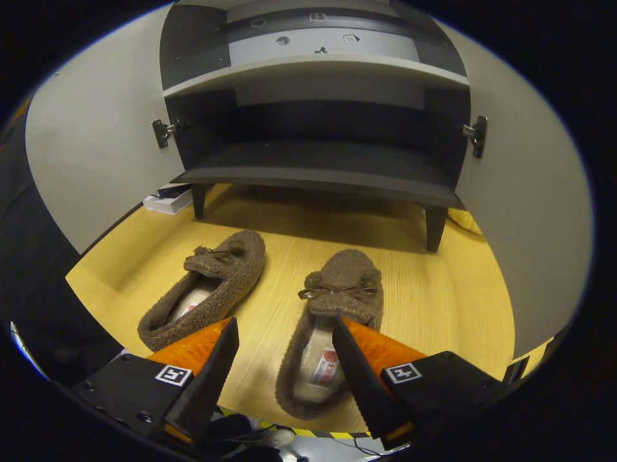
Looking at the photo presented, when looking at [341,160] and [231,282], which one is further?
[341,160]

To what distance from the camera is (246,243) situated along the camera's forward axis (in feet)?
0.874

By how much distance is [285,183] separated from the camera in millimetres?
269

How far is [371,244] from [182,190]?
46.1 centimetres

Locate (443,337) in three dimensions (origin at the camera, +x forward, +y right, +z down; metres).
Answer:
(0.192, 0.185, 0.154)

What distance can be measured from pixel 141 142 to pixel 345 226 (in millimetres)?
392

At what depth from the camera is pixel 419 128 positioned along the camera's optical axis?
369 millimetres

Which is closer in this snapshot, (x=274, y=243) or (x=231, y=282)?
(x=231, y=282)

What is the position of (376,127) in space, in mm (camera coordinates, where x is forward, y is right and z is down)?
(403, 166, -272)

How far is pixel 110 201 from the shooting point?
18.4cm

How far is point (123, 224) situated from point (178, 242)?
0.281 meters

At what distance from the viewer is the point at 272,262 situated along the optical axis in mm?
307

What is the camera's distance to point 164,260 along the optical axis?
1.007ft

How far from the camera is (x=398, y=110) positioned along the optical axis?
0.355 m

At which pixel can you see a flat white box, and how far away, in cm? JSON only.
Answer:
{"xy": [168, 204], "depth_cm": 41.0}

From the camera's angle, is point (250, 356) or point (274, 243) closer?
point (250, 356)

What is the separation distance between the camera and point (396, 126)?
1.263 feet

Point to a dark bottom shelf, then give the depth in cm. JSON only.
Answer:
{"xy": [322, 160], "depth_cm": 32.2}

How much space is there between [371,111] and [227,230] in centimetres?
43.1
